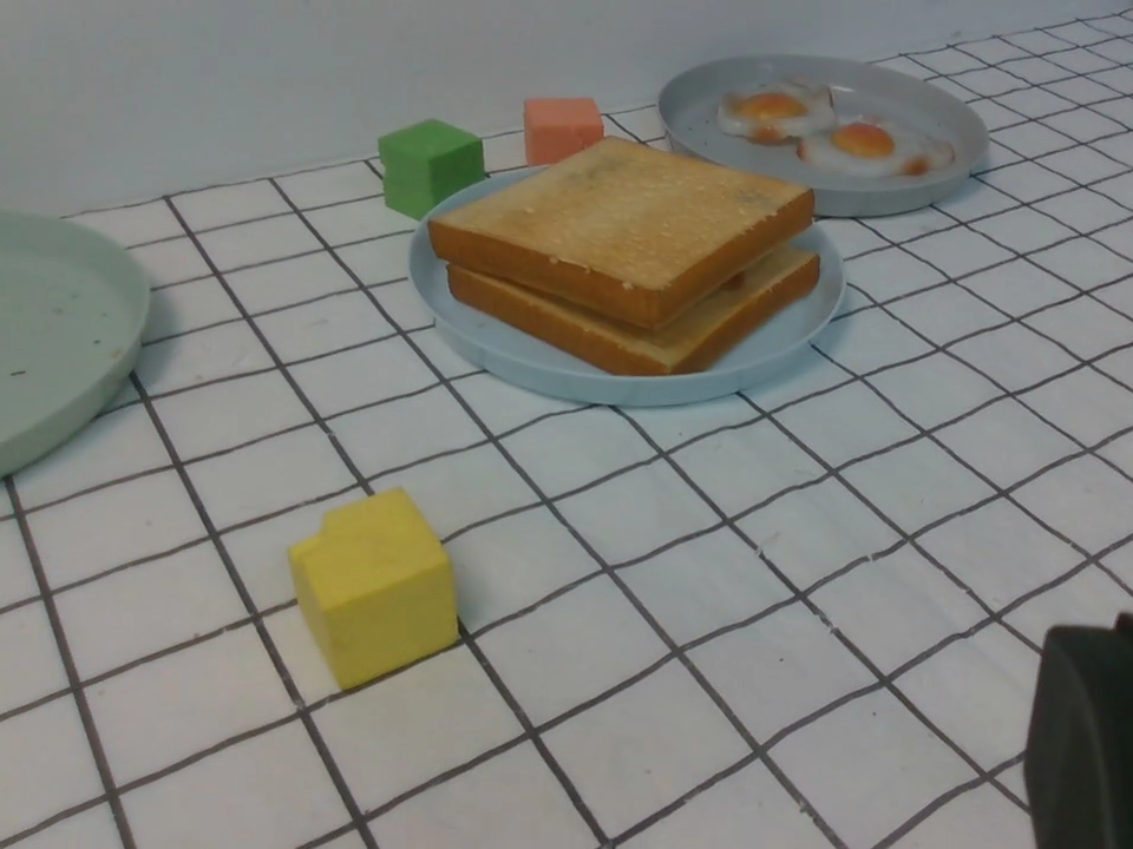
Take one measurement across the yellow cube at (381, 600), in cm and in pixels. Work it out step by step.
True size ~ 4.9 cm
Edge pixels: (341, 508), (409, 662)
Size in the image = sqrt((409 - 341)**2 + (662 - 508)**2) = 168 px
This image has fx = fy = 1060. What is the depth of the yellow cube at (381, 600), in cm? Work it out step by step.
Depth = focal length * true size / size in the image = 1060 * 4.9 / 168 = 30.9 cm
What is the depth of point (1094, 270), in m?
0.567
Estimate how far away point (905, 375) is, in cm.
46.6
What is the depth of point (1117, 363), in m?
0.491
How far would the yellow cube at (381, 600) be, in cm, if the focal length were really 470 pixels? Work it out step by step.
Depth = focal length * true size / size in the image = 470 * 4.9 / 168 = 13.7 cm
